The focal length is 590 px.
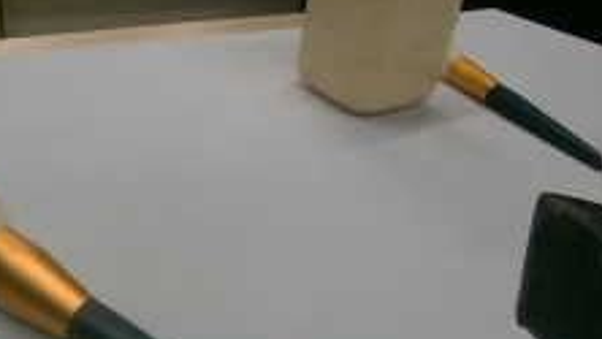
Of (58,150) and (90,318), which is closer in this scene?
(90,318)

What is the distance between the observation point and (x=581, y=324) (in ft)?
0.292

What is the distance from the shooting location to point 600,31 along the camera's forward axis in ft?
3.381

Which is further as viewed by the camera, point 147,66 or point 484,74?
point 484,74

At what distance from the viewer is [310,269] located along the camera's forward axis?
0.270 meters

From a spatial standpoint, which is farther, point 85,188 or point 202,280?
point 85,188

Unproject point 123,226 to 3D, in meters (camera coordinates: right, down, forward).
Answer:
(-0.084, 0.027, 0.269)

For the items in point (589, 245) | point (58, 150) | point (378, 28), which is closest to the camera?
point (589, 245)

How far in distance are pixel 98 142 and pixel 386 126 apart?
0.632ft

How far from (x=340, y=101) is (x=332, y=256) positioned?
16.4cm

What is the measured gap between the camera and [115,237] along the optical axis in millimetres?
262

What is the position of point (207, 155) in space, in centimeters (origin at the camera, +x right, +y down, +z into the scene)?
(-5.5, -0.8, 33.8)

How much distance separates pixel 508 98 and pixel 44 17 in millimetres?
1373

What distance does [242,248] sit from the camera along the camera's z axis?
0.898 ft

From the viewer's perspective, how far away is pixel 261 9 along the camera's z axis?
192.4cm

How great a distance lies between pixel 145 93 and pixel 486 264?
0.780ft

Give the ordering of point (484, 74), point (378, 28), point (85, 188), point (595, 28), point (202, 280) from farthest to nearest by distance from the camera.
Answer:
point (595, 28) > point (484, 74) > point (378, 28) > point (85, 188) > point (202, 280)

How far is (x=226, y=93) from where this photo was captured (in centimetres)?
41.8

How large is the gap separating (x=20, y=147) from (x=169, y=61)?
0.548ft

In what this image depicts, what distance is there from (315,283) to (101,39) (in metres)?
0.380

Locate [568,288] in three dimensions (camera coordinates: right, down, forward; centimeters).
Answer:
(3.7, 1.7, 9.2)

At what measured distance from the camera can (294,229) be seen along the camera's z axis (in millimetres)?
294

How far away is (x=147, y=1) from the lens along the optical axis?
5.446 ft
